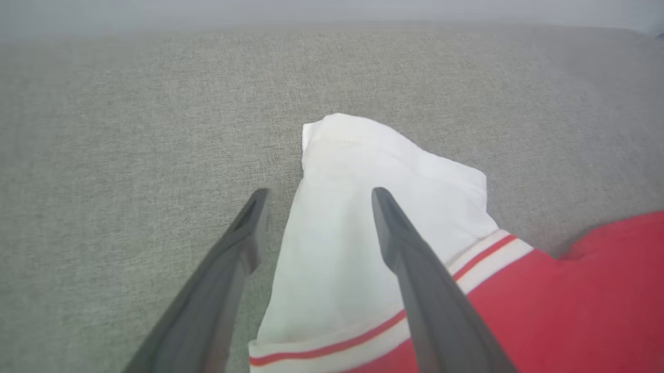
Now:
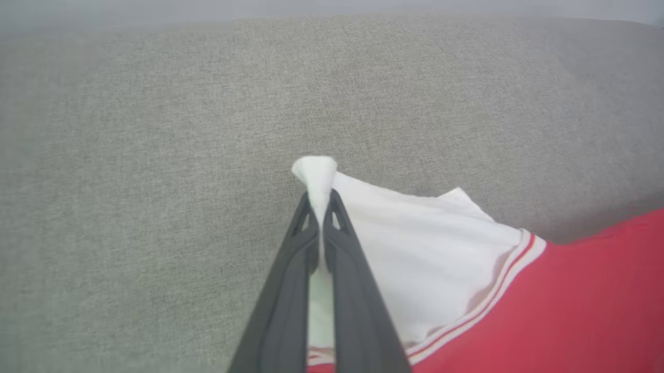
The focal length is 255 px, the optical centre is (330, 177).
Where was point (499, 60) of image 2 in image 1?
[483, 57]
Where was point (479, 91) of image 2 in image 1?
[463, 85]
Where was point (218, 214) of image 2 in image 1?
[156, 214]
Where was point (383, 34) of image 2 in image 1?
[359, 33]
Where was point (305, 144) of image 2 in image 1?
[267, 137]
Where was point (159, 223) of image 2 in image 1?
[86, 224]
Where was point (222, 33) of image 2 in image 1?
[189, 34]
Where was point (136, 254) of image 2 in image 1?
[54, 261]
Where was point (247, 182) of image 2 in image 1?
[195, 178]
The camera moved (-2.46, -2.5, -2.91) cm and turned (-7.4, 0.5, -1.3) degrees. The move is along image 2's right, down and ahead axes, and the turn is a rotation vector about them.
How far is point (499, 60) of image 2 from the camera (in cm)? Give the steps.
Match in image 1: (483, 57)
Lens distortion: small
Corrected for the turn = (483, 57) rotated by (7.4, -0.5, 1.3) degrees = (494, 19)
Disparity in y = 19 - 60 = -41 px
Pixels from centre = 19 - 177 = -158 px
Depth = (focal length * move down - pixels from centre * move ahead) / disparity = (255 * (-2.5) - (-158) * (-2.91)) / (-41) = (-637.5 - 459.78) / (-41) = -1097.28 / (-41) = 26.8 cm
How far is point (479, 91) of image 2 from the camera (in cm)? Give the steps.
Match in image 1: (463, 85)
Lens distortion: small
Corrected for the turn = (463, 85) rotated by (7.4, -0.5, 1.3) degrees = (470, 50)
Disparity in y = 50 - 91 = -41 px
Pixels from centre = 50 - 177 = -127 px
Depth = (focal length * move down - pixels from centre * move ahead) / disparity = (255 * (-2.5) - (-127) * (-2.91)) / (-41) = (-637.5 - 369.57) / (-41) = -1007.07 / (-41) = 24.6 cm
